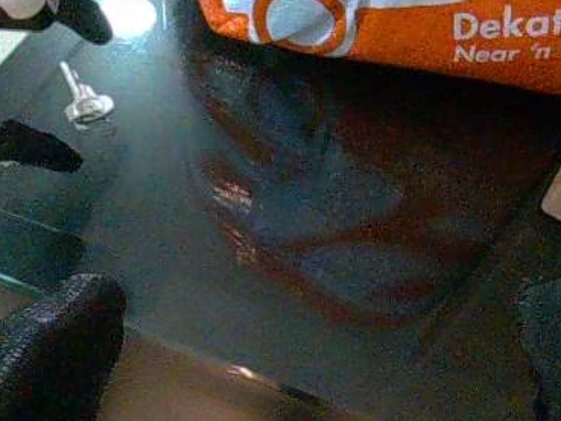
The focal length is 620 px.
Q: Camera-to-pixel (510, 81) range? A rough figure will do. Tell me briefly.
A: Roughly 37 centimetres from the viewpoint.
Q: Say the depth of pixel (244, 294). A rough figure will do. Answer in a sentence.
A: I'd estimate 28 centimetres.
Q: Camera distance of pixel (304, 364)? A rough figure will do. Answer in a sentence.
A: That's 26 centimetres.
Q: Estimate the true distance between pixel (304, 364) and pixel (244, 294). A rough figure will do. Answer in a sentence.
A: They're about 4 centimetres apart.
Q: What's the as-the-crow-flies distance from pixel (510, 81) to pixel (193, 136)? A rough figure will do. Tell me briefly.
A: Roughly 19 centimetres in a straight line.
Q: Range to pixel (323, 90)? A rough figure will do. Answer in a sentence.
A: It's about 37 centimetres away.
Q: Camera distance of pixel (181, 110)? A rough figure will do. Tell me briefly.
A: 35 centimetres, roughly.
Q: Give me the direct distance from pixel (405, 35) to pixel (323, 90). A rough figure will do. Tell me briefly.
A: Somewhere around 6 centimetres.
